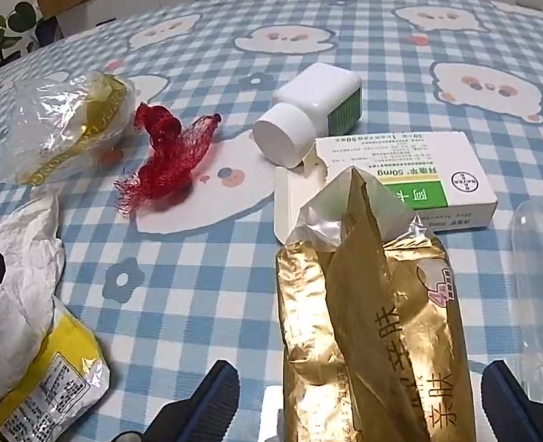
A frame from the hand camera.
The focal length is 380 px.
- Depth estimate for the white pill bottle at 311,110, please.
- 0.214 m from the camera.
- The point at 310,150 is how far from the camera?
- That's 0.218 m.
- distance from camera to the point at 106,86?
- Maybe 0.248 m.
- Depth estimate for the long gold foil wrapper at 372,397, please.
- I'd estimate 0.096 m.
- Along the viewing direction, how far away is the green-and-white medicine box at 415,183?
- It's 0.185 m away.
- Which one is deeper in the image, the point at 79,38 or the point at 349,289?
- The point at 79,38 is further away.
